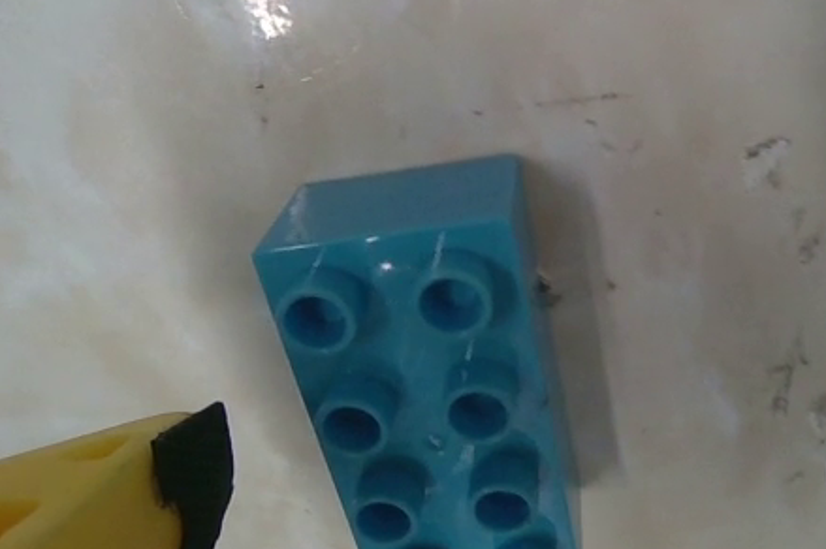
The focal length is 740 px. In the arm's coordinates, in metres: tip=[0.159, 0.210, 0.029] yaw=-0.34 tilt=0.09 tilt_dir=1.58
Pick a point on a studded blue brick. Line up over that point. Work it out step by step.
Studded blue brick: at (396, 275)
Going straight down, the gripper lands at: (529, 420)
Error right in the picture ≈ -0.016 m
Error up in the picture ≈ 0.022 m
Picture right, in the arm's axes = (cos(yaw), sin(yaw)) = (cos(-0.34), sin(-0.34)) = (0.943, -0.333)
Picture up, in the arm's axes = (-sin(yaw), cos(yaw)) = (0.333, 0.943)
Move = error right × picture right + error up × picture up = -0.016 × (0.943, -0.333) + 0.022 × (0.333, 0.943) = (-0.008, 0.026) m
New position = tip + move = (0.159, 0.210) + (-0.008, 0.026) = (0.151, 0.236) m
Distance to move = √((-0.008)² + 0.026²) = 0.027 m
Lined up already (within 0.02 m)? 0.027 ≥ 0.02, so no
